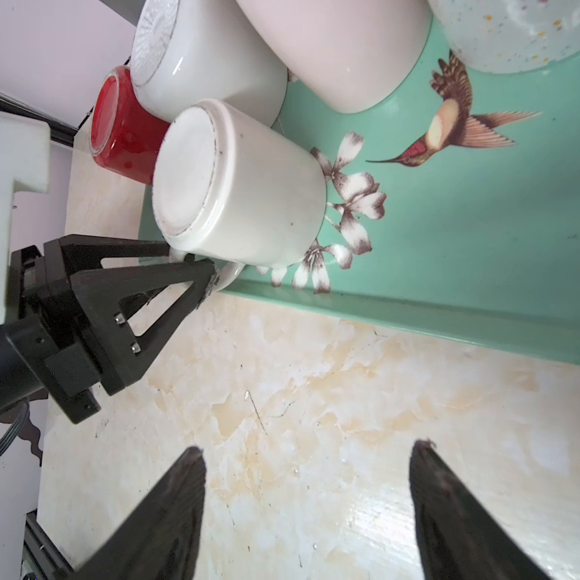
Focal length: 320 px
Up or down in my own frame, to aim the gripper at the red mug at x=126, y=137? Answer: up
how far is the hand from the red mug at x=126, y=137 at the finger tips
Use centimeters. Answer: 28.1
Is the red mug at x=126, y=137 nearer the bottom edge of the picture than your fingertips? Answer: no
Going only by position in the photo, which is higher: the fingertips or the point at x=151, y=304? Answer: the point at x=151, y=304
